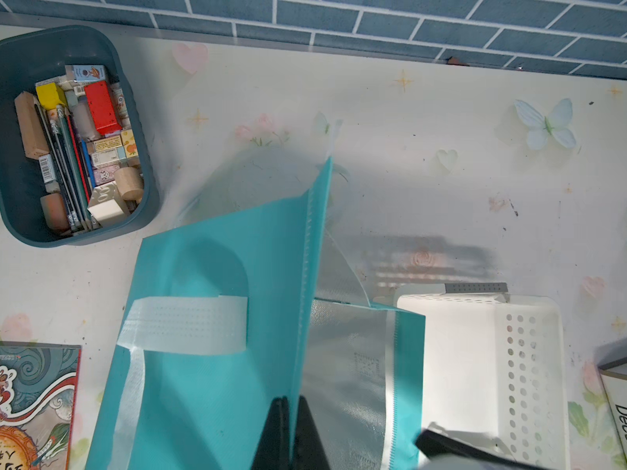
Find the depth of the point at 308,111. Measure in centimeters. Number only.
Answer:
41.7
Distance of the point at 394,62 relative to the point at 383,82 in centimeters? Number only.
Answer:
3.9
Which has the larger distance to the camera, the point at 200,142 or the point at 453,90?
Answer:
point at 453,90
Next: the point at 383,82 or the point at 14,225, which is closer to the camera?
Answer:
point at 14,225
For this image, determine the depth of the point at 544,251. Measure in centimeters. Number only.
Answer:
45.1
